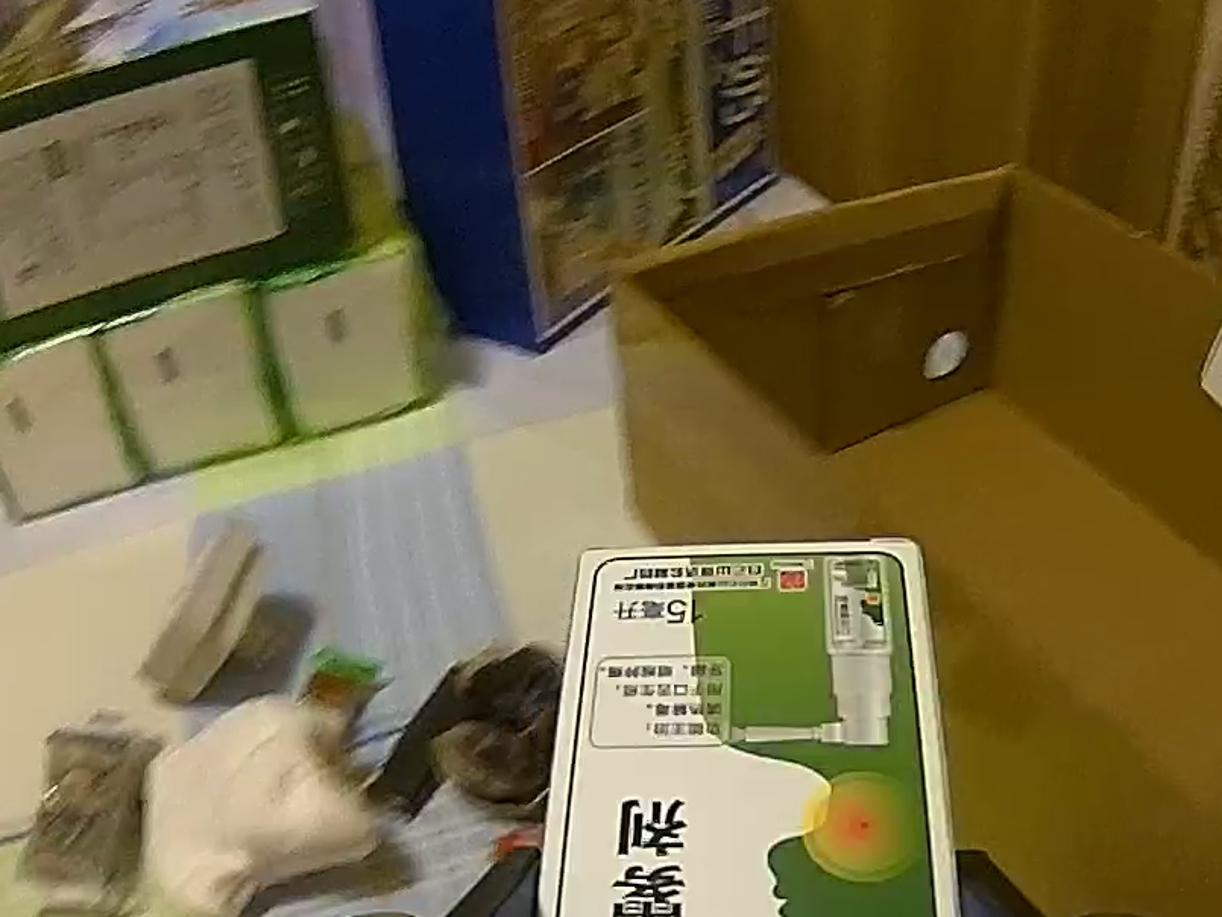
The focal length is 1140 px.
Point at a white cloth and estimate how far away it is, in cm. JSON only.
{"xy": [258, 805], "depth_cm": 34.6}
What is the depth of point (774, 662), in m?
0.162
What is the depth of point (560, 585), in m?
0.488
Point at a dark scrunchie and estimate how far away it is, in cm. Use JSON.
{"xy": [494, 729], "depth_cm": 39.6}
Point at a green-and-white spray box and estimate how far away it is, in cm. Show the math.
Pixel: (752, 850)
Edges: (542, 863), (954, 865)
Span in the image = √((954 - 542)² + (865 - 863)²) = 412 px
True span ≈ 5.3 cm
Depth = focal length × true span / span in the image = 1140 × 5.3 / 412 = 14.7 cm
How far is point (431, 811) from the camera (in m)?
0.402
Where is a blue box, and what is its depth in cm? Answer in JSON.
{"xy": [615, 91], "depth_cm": 59.2}
